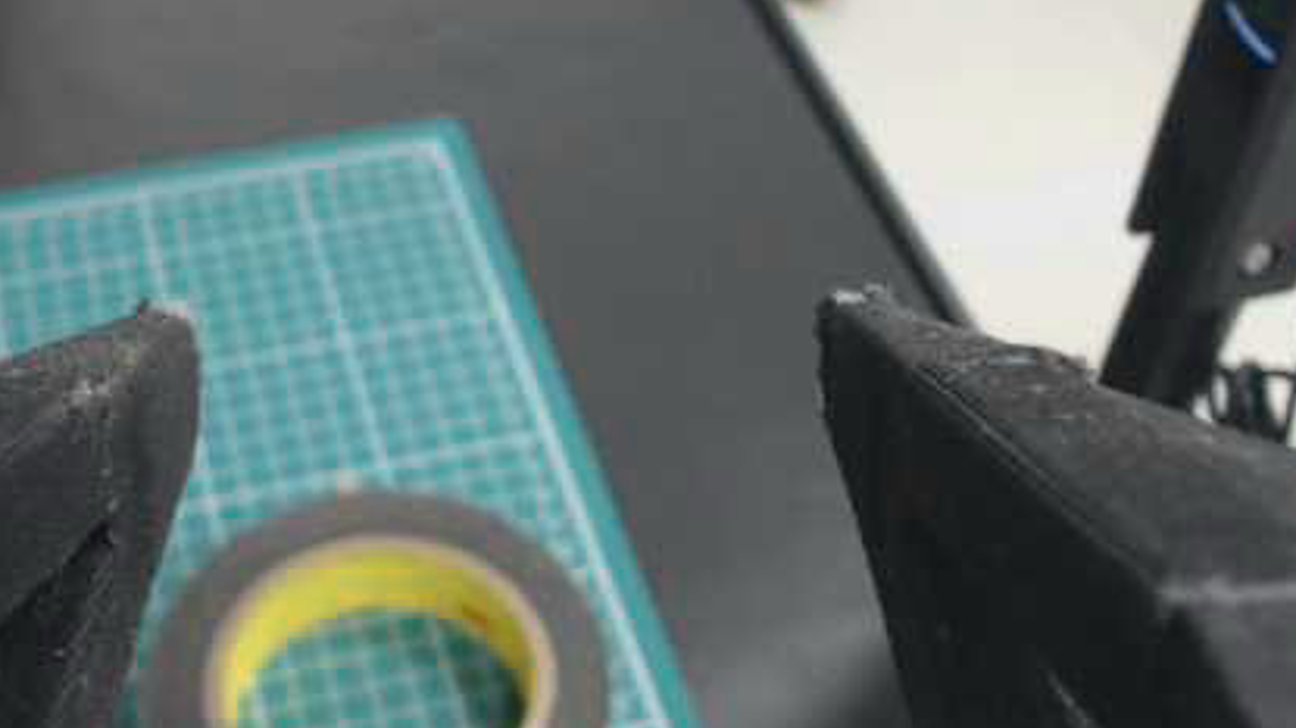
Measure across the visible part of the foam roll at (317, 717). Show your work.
Actual size ≈ 11.5 cm
Edge pixels: (142, 717), (607, 717)
Size in the image = 607 − 142 = 465 px
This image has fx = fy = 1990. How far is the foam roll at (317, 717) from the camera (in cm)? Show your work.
Depth = focal length × actual size / size in the image = 1990 × 11.5 / 465 = 49.2 cm
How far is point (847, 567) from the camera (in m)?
0.559
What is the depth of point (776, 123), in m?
0.686
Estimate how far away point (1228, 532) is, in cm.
10.3
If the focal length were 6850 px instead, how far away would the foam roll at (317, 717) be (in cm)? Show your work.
Depth = focal length × actual size / size in the image = 6850 × 11.5 / 465 = 169.4 cm
